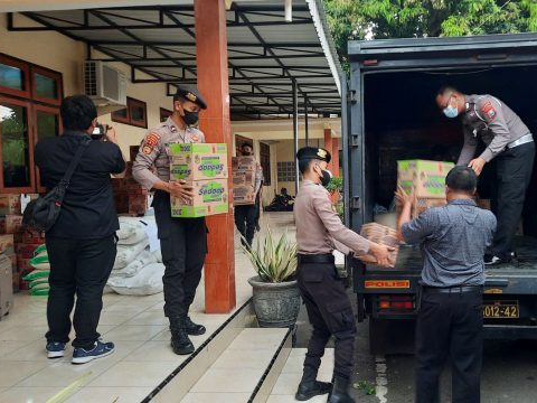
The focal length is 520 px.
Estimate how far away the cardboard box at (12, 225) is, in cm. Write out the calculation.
Opposite edges: (0, 224), (22, 224)
Physical size ~ 23.6 cm
Apparent size = 22 - 0 = 22 px
Depth = focal length * physical size / apparent size = 520 * 23.6 / 22 = 557.8 cm
